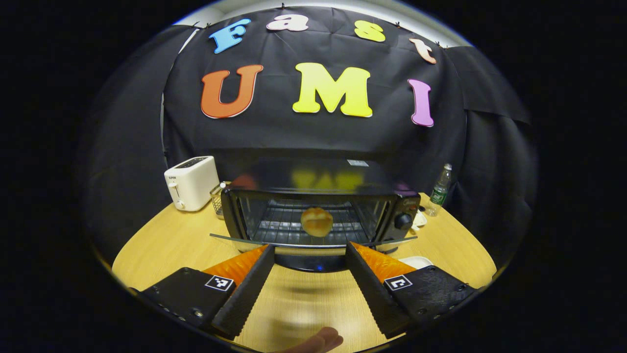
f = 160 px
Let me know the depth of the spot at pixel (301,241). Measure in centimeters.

Roughly 29.4 centimeters.

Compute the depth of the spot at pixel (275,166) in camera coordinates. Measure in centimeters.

Maybe 30.2 centimeters.

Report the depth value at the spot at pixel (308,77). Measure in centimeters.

That's 51.4 centimeters.

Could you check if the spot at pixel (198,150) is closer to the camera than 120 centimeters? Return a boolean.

True

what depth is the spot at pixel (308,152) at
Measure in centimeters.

60.7 centimeters, roughly.

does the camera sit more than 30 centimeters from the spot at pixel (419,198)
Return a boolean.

False

